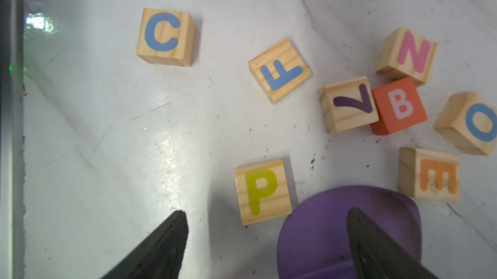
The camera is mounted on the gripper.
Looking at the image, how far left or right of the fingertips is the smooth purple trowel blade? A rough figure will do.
Right by 3 cm.
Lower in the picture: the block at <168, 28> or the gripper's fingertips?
The gripper's fingertips.
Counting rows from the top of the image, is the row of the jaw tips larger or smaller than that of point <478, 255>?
Smaller.
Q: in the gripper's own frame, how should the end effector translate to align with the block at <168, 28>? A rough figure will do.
Left by 6 cm, up by 8 cm.
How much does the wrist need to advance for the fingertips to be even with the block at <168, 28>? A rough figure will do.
7 cm.
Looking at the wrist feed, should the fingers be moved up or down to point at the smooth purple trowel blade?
Down.
